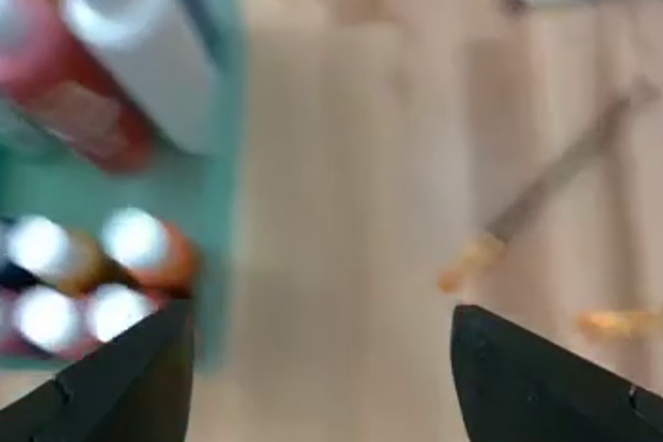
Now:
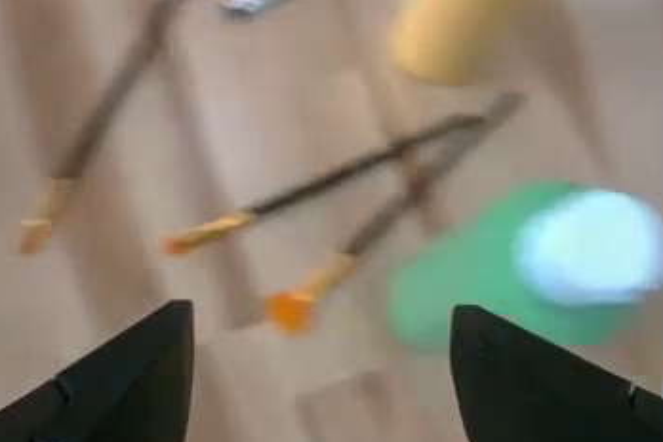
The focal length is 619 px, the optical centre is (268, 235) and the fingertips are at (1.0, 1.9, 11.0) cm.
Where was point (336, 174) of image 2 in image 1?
out of view
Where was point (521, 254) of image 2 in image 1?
out of view
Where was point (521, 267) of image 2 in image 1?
out of view
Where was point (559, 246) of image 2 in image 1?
out of view
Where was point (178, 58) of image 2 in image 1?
[627, 155]
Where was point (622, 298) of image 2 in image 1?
out of view
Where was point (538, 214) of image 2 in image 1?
out of view
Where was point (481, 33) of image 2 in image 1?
out of view
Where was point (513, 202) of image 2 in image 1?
out of view
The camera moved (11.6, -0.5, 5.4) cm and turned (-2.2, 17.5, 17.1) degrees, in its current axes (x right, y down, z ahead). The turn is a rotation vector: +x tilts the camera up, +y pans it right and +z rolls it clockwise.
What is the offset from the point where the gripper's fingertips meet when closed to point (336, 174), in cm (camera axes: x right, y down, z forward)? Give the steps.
Match in image 1: out of view, so can't triangulate
Depth ~ 32.2 cm
Right of the camera = (x - centre x) * depth / focal length = (336 - 268) * 32.2 / 619 = 3.5 cm
Down from the camera = (y - centre y) * depth / focal length = (174 - 235) * 32.2 / 619 = -3.2 cm
Offset = (right, down, depth) - fingertips = (3.5, -3.2, 32.2) - (1.0, 1.9, 11.0) = (2.5, -5.1, 21.2) cm
Between the fingers? no
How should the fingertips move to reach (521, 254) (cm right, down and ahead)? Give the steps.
Match in image 1: out of view, so can't triangulate
Depth ~ 17.1 cm
Right of the camera = (x - centre x) * depth / focal length = (521 - 268) * 17.1 / 619 = 7.0 cm
Down from the camera = (y - centre y) * depth / focal length = (254 - 235) * 17.1 / 619 = 0.5 cm
Offset = (right, down, depth) - fingertips = (7.0, 0.5, 17.1) - (1.0, 1.9, 11.0) = (6.0, -1.4, 6.1) cm
Between the fingers? no
